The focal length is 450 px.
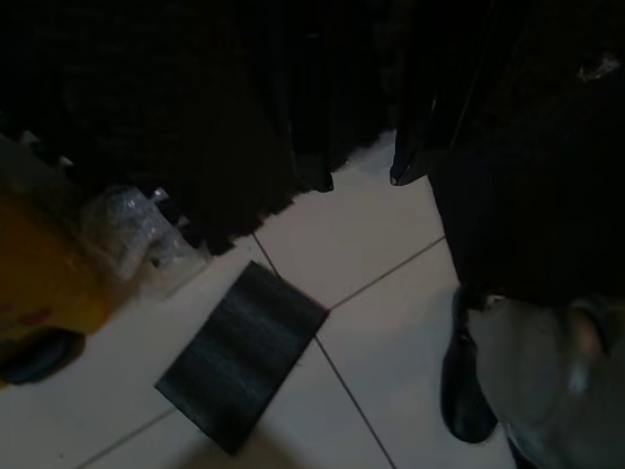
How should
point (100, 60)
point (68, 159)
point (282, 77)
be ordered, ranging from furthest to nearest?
point (68, 159) → point (100, 60) → point (282, 77)

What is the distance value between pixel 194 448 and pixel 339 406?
181mm

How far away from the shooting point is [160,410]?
55.6 cm

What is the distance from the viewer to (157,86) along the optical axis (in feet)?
1.457

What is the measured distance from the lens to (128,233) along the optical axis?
57.5 cm

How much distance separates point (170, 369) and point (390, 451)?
0.287 m

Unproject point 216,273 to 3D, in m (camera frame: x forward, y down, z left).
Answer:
(0.619, 0.053, 0.131)

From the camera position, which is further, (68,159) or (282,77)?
(68,159)

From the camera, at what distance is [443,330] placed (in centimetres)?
55.5

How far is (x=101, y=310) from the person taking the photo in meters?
0.587

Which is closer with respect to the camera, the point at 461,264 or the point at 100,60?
the point at 100,60

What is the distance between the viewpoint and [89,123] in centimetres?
45.2

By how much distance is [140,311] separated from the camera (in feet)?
1.989

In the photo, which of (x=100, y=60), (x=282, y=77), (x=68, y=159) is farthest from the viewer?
(x=68, y=159)

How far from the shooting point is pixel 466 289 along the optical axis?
0.551 meters

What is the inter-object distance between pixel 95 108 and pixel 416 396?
18.62 inches

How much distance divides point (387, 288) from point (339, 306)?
6.7 cm

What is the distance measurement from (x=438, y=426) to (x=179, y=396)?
0.316 metres

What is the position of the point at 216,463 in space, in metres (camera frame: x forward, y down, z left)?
(0.528, 0.270, 0.112)

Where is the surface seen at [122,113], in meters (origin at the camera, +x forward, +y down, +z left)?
(0.453, -0.122, 0.191)

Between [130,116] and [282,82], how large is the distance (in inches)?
17.20

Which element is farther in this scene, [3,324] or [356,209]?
[356,209]

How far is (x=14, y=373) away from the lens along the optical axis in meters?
0.547
